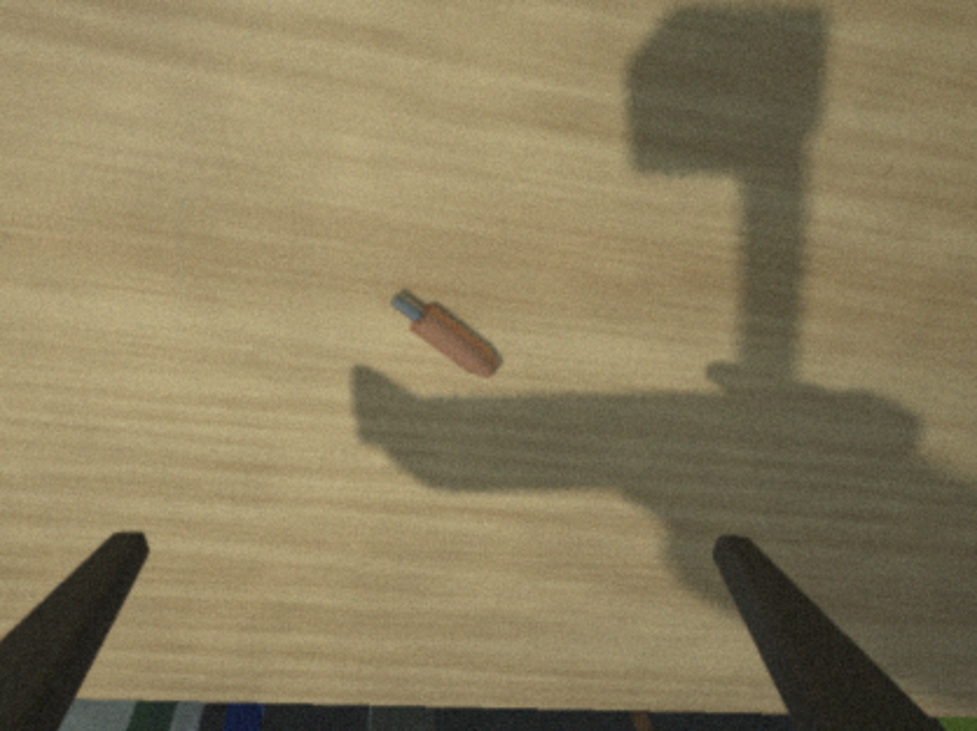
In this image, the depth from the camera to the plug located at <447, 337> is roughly 0.192 metres.
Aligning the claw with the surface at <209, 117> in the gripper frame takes 0.061 metres left and 0.058 metres up.
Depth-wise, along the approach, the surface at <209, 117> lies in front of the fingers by 0.099 metres.
